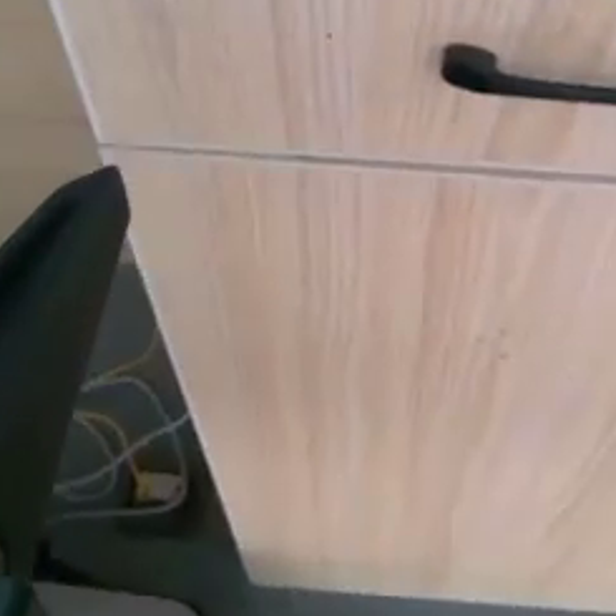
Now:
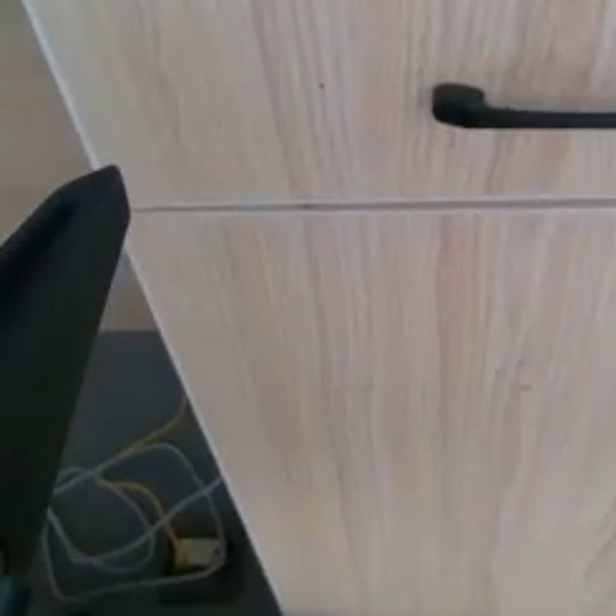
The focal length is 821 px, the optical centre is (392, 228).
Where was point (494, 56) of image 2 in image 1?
[510, 20]
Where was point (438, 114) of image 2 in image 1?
[447, 75]
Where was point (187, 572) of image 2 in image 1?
[147, 505]
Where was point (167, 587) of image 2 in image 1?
[126, 518]
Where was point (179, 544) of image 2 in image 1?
[141, 477]
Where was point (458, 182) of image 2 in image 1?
[459, 146]
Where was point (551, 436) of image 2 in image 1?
[525, 404]
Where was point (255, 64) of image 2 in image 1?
[261, 6]
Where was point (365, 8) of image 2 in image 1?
out of view
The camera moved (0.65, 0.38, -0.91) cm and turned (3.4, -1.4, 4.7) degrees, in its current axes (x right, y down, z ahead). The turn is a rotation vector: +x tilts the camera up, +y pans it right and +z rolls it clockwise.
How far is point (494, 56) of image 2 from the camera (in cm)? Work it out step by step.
In image 1: (510, 20)
Lens distortion: small
Corrected for the turn = (510, 20) rotated by (-3.4, 1.4, -4.7) degrees = (513, 61)
Disparity in x = 513 - 494 = 19 px
Pixels from centre = 513 - 392 = 121 px
Depth = (focal length * move right - pixels from centre * move ahead) / disparity = (821 * 0.65 - 121 * (-0.91)) / 19 = (533.65 - (-110.11)) / 19 = 643.76 / 19 = 33.9 cm
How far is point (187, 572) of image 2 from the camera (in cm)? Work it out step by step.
In image 1: (147, 505)
Lens distortion: small
Corrected for the turn = (147, 505) rotated by (-3.4, 1.4, -4.7) degrees = (189, 577)
Disparity in y = 577 - 572 = 5 px, too small to triangulate
Estimated depth: about 106.4 cm
